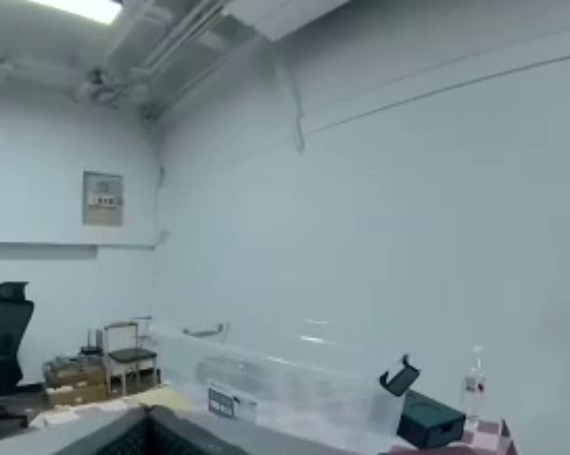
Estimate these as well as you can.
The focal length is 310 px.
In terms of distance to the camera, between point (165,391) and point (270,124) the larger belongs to point (270,124).
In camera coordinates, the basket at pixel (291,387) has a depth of 2 feet.
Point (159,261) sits 10 feet from the camera.
